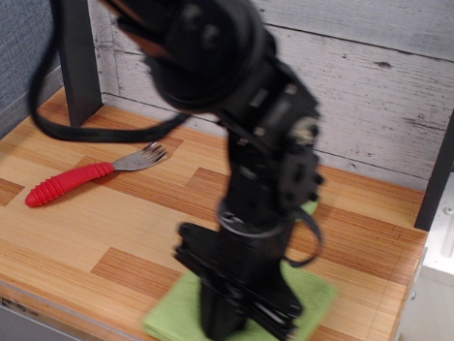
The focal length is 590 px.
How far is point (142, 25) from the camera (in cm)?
19.9
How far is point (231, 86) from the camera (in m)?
0.225
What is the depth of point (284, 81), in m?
0.260
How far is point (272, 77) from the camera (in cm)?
25.2
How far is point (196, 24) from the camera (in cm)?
19.7
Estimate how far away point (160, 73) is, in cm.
23.0
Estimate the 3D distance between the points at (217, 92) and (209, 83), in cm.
0.5
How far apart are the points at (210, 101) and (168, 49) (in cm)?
3.5
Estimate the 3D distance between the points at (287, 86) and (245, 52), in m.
0.051
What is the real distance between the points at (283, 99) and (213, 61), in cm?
5.6
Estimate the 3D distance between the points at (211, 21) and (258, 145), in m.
0.077
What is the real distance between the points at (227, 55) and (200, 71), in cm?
1.4
